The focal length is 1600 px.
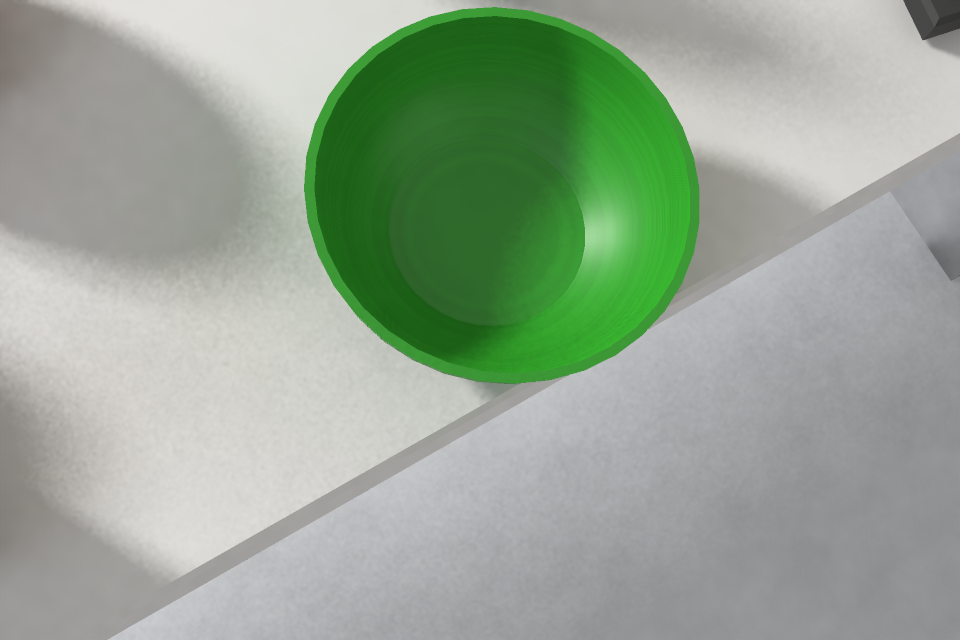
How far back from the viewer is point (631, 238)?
0.500 meters

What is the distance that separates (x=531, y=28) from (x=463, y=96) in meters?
0.033

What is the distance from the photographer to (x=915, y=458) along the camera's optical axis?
121.4 cm

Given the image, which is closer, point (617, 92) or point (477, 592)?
point (617, 92)

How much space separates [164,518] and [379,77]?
0.483 ft

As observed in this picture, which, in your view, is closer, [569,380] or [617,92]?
[617,92]

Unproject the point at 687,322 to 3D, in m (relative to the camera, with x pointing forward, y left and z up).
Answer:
(1.220, -0.158, -0.002)

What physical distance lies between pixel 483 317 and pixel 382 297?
0.034m

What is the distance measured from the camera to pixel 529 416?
3.880 ft

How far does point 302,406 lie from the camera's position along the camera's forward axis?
487 mm

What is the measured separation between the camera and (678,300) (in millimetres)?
515

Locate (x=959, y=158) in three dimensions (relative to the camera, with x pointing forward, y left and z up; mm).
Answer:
(1167, -350, 118)

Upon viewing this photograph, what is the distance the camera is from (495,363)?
1.567 feet

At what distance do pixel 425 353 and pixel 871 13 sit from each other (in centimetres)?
21.4

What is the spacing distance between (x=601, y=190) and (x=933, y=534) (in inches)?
30.67

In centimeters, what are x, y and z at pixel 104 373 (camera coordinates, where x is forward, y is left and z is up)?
(48.2, 11.3, -1.6)

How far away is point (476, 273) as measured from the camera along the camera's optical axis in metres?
0.502

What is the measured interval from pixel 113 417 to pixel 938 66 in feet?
0.984

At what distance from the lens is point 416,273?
499mm

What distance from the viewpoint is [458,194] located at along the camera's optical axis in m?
0.509

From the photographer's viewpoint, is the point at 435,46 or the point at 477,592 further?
the point at 477,592
